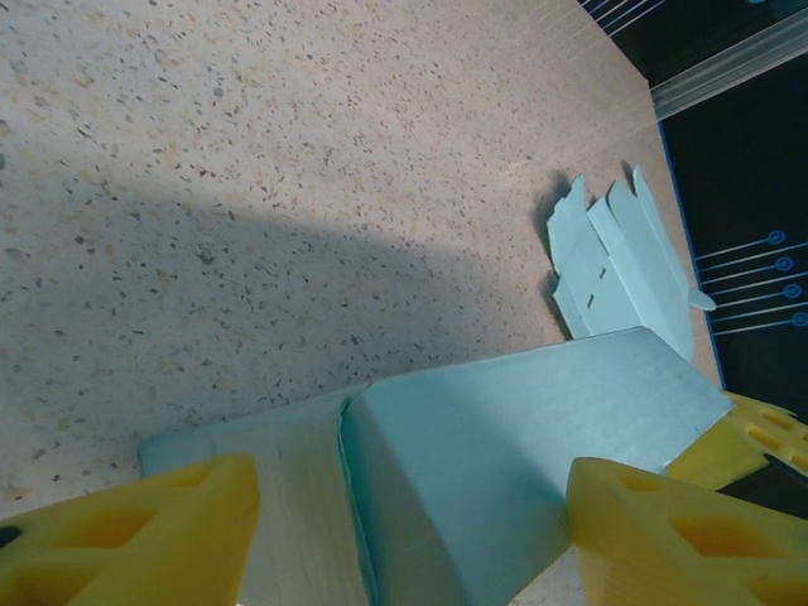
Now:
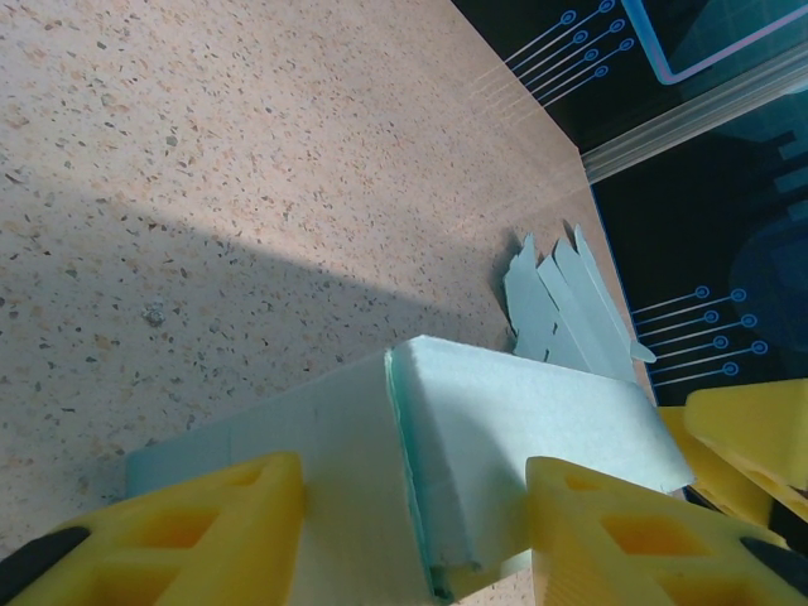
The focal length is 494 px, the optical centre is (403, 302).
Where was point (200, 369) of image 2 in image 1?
[247, 302]
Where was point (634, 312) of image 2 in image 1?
[698, 258]
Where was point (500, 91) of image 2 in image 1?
[560, 21]
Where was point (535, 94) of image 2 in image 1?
[601, 21]
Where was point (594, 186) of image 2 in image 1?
[662, 122]
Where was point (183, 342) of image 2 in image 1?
[232, 278]
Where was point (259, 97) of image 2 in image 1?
[300, 44]
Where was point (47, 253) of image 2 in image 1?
[114, 198]
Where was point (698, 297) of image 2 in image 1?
[771, 243]
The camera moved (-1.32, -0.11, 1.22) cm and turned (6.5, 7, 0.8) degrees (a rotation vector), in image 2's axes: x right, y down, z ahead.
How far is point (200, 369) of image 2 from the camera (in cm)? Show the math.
In image 1: (247, 302)
Lens distortion: small
With the camera's turn undone = (247, 302) rotated by (-6.5, -7, -0.8) degrees = (177, 362)
Shift in x = 177 − 200 = -23 px
Pixels from centre = 177 − 403 = -226 px
Depth = (focal length × move right − pixels from centre × move ahead) ÷ shift = (494 × (-1.32) − (-226) × 1.22) ÷ (-23) = (-652.08 − (-275.72)) ÷ (-23) = -376.36 ÷ (-23) = 16.4 cm
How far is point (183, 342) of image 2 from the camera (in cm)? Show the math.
In image 1: (232, 278)
Lens distortion: small
With the camera's turn undone = (232, 278) rotated by (-6.5, -7, -0.8) degrees = (161, 337)
Shift in x = 161 − 183 = -22 px
Pixels from centre = 161 − 403 = -242 px
Depth = (focal length × move right − pixels from centre × move ahead) ÷ shift = (494 × (-1.32) − (-242) × 1.22) ÷ (-22) = (-652.08 − (-295.24)) ÷ (-22) = -356.84 ÷ (-22) = 16.2 cm
